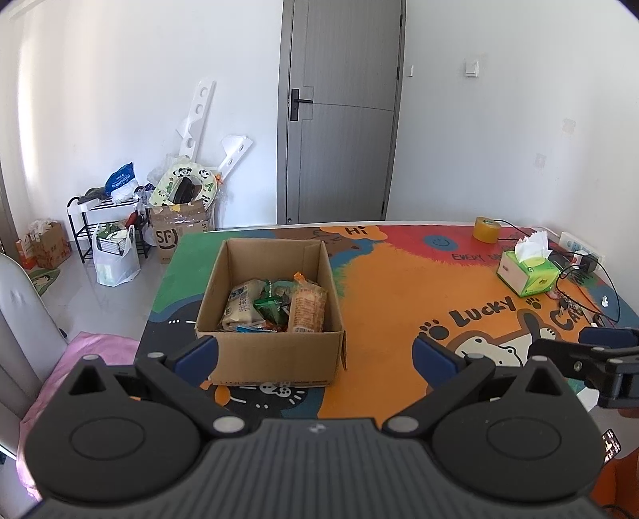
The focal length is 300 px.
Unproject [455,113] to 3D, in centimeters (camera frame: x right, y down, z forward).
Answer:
(73.0, -81.1, 129.1)

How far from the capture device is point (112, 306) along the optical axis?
1450 mm

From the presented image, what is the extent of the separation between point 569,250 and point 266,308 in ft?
3.074

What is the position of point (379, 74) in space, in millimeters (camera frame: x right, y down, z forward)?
(436, -1357, 1728)

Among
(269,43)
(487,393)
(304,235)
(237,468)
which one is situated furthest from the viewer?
(269,43)

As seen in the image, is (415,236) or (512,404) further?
(415,236)

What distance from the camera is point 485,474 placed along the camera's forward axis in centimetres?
4.0

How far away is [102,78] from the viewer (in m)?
1.311

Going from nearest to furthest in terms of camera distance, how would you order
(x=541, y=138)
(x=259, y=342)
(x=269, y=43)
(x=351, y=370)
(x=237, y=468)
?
(x=237, y=468) < (x=259, y=342) < (x=351, y=370) < (x=541, y=138) < (x=269, y=43)

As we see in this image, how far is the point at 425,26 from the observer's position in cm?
131.4

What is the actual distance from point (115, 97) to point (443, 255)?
2.155m

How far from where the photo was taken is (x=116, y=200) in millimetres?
1650

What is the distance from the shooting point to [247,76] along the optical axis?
62.65 inches

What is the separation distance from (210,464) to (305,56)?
2100 millimetres

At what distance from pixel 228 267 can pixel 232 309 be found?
103mm

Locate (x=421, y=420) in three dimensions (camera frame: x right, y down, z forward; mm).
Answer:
(25, 36, 61)

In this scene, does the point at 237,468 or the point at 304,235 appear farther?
the point at 304,235

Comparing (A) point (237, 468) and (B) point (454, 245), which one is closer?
(A) point (237, 468)

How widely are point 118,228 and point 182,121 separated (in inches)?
32.04

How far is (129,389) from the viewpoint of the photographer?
0.258 ft

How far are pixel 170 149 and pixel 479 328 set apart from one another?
6.612 ft

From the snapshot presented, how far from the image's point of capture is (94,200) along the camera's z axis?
5.280ft

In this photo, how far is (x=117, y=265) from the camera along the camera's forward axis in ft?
5.119
